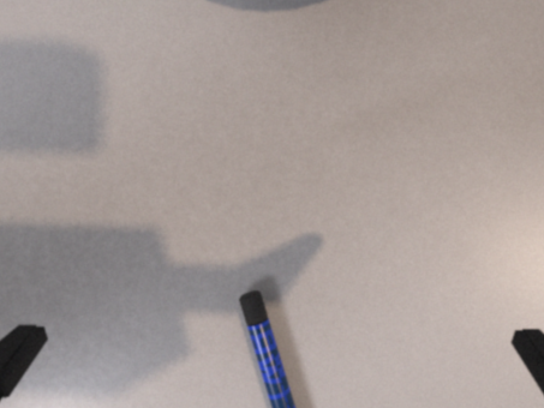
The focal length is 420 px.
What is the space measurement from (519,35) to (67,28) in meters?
0.196

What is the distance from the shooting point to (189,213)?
185mm

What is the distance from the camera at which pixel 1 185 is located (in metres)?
0.193

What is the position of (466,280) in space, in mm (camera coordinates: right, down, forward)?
(83, 32, 173)

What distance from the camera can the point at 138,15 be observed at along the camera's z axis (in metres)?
0.184

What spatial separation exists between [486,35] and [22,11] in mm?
204

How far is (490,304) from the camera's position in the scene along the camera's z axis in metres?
0.173

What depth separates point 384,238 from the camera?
0.579ft

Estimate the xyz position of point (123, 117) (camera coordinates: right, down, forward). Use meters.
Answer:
(-0.066, -0.039, 0.187)

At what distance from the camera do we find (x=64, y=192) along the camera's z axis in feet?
0.624

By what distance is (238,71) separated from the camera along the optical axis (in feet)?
0.593

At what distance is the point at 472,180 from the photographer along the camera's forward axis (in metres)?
0.172

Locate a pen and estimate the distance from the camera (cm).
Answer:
[278, 387], 17.3 cm
